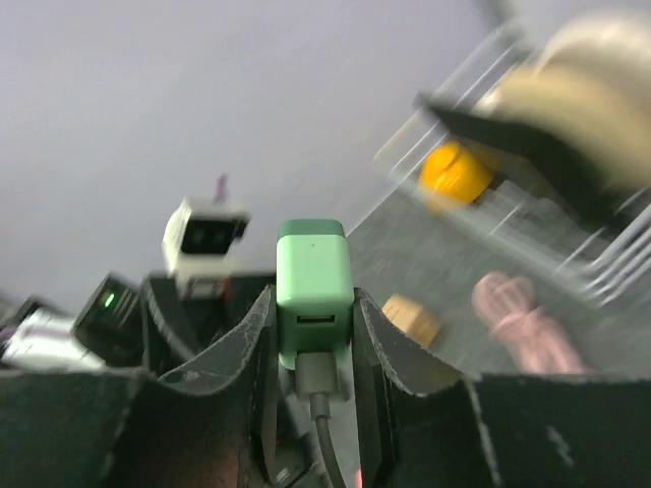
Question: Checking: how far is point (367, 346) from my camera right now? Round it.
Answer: roughly 4 inches

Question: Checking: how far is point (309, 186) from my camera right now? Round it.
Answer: roughly 31 inches

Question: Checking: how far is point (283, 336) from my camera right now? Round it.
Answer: roughly 5 inches

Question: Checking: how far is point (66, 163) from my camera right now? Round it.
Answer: roughly 25 inches

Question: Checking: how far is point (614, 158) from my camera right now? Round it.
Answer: roughly 14 inches

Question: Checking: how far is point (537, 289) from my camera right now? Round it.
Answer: roughly 18 inches

